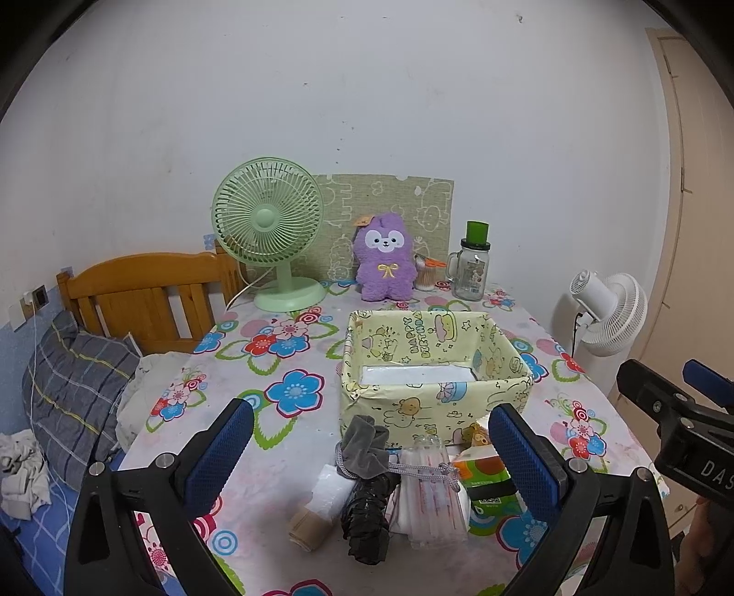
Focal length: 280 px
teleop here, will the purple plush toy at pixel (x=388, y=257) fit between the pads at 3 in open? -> No.
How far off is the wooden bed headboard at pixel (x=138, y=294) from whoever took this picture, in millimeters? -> 695 mm, roughly.
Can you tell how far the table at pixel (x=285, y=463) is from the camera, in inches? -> That's 10.7 in.
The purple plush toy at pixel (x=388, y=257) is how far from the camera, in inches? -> Depth: 24.6 in.
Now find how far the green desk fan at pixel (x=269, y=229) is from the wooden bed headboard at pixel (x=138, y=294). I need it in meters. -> Looks like 0.626 m.
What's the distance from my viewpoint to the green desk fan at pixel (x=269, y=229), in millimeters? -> 470 mm from the camera.
